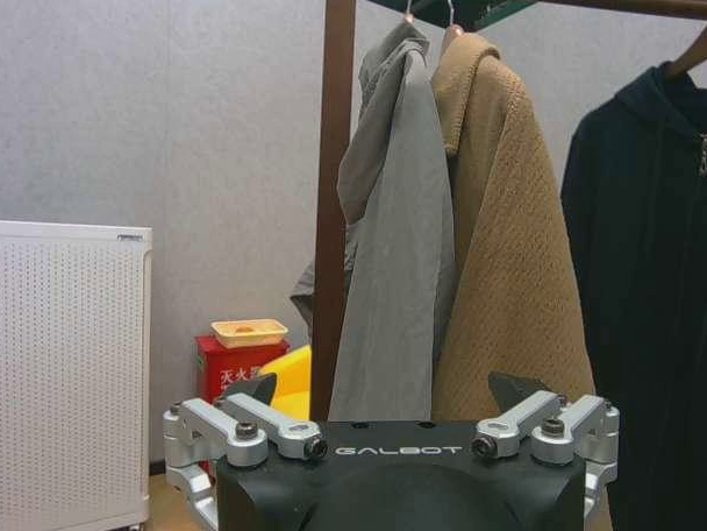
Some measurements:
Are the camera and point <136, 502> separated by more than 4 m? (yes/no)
No

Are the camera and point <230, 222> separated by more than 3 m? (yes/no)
No

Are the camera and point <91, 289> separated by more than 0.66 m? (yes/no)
Yes

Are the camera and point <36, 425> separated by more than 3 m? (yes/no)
No

